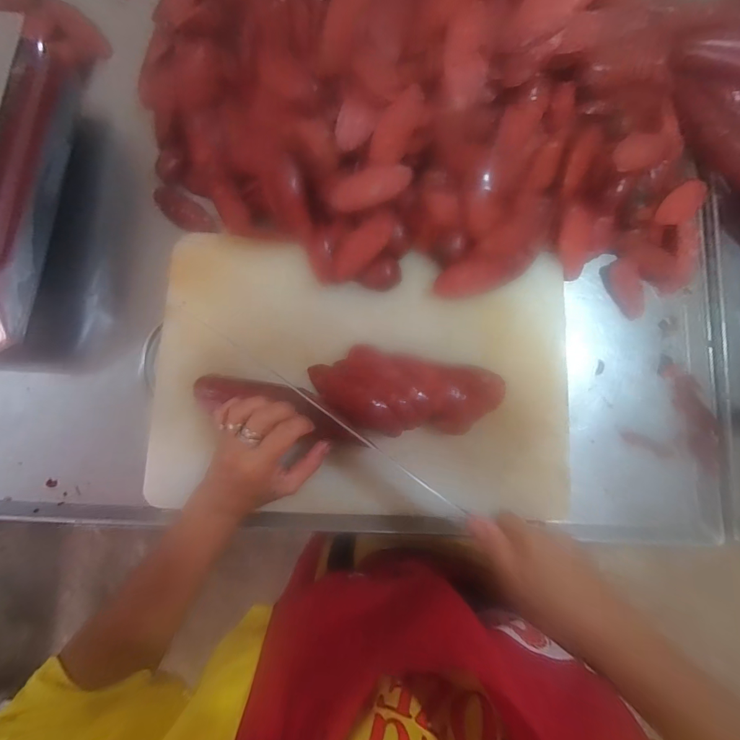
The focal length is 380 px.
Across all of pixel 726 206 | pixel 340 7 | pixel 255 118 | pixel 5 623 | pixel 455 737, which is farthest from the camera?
pixel 5 623

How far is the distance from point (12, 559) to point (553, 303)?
5.435 ft

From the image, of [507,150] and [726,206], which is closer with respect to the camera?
[507,150]

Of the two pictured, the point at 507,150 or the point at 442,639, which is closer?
the point at 442,639

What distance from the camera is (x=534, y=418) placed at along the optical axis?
1.326ft

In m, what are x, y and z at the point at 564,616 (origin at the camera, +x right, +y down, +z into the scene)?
(0.141, 0.179, 0.273)

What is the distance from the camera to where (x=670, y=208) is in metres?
0.430

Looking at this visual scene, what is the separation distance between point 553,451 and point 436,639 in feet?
0.823

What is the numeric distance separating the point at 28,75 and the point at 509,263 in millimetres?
542

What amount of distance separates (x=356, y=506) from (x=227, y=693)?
0.198 metres

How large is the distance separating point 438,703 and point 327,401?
9.73 inches

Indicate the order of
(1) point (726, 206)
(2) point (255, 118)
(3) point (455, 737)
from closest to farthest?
(3) point (455, 737) < (2) point (255, 118) < (1) point (726, 206)

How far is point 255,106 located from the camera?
402 millimetres

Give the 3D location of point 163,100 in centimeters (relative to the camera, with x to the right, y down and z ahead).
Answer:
(-24.3, -31.7, 44.4)

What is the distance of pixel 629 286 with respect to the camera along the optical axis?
1.477ft

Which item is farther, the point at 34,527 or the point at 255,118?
the point at 34,527

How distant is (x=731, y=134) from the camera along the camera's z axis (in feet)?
1.418

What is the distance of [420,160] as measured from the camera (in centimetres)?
37.9

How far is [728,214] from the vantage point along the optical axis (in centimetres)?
47.8

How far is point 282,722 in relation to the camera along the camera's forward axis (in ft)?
0.631

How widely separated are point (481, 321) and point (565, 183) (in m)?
0.170

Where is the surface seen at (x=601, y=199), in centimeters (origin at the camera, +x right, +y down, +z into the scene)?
(25.4, -18.7, 41.4)

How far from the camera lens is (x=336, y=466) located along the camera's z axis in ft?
1.309
